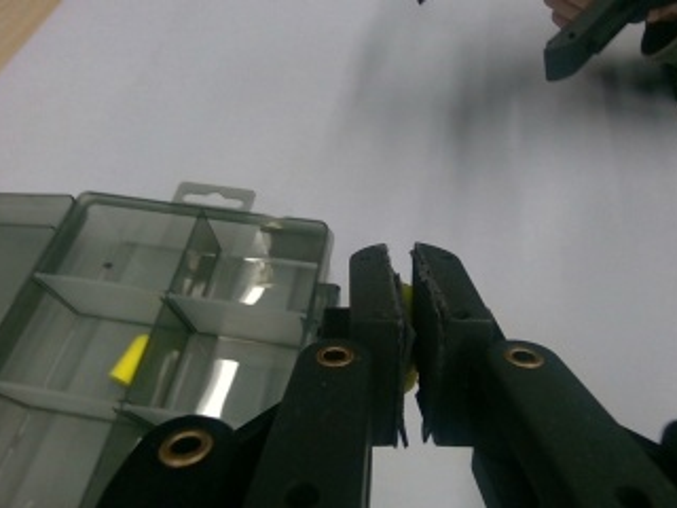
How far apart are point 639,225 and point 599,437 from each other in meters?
0.27

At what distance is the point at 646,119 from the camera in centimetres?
31.6

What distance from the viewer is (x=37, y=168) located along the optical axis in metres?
0.31

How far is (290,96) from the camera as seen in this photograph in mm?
336

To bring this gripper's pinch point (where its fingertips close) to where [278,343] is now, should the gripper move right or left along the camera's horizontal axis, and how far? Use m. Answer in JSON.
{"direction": "left", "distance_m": 0.045}

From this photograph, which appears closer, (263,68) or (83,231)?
(83,231)

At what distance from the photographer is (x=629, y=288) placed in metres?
0.25

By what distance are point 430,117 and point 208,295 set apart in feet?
0.63

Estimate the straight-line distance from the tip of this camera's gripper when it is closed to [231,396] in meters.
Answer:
0.14

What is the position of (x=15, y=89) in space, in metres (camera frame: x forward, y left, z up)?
(0.349, 0.238, 0.121)

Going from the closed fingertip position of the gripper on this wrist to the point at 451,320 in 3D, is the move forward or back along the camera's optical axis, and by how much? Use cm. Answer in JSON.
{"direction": "back", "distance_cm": 3.8}

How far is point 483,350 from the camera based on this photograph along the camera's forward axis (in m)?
0.07

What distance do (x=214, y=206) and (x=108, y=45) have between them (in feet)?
0.76

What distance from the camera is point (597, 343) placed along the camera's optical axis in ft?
0.76

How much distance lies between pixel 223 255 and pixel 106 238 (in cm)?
6.5

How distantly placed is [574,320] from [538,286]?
0.084 ft

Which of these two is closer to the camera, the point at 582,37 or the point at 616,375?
the point at 582,37

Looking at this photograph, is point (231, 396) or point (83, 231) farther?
point (83, 231)

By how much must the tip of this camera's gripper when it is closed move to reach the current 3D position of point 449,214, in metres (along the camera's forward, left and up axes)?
(0.164, -0.053, 0.031)

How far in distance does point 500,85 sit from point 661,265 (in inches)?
6.65

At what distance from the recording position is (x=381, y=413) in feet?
0.26

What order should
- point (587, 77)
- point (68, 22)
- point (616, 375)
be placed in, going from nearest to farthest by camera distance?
point (616, 375) < point (587, 77) < point (68, 22)

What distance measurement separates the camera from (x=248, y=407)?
0.724 ft

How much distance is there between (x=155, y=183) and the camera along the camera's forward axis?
298 millimetres

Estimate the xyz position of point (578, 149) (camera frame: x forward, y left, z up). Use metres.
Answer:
(0.303, -0.163, 0.071)

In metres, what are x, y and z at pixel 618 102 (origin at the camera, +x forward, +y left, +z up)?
(0.325, -0.206, 0.111)

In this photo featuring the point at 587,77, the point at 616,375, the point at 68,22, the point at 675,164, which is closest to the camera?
the point at 616,375
